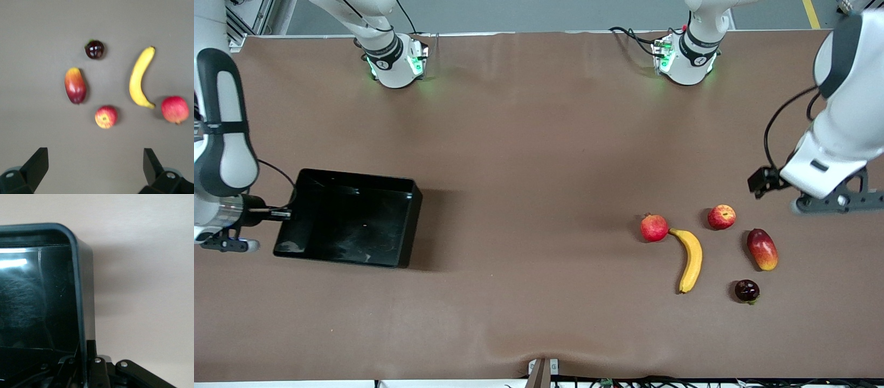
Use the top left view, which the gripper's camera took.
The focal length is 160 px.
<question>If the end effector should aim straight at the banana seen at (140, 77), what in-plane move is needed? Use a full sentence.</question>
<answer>The gripper is lined up with the banana seen at (140, 77) once it moves 11.5 centimetres right and 8.7 centimetres up.</answer>
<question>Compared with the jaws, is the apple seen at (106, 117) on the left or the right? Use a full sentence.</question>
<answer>For alignment with the apple seen at (106, 117), the direction of travel is right.</answer>
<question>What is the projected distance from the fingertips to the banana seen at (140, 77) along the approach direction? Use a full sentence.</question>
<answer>Along where the gripper points, the separation between its tips and the banana seen at (140, 77) is 34.2 centimetres.</answer>
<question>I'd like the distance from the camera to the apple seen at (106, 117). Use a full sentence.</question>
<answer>Judging by eye, the apple seen at (106, 117) is 50.0 centimetres from the camera.</answer>
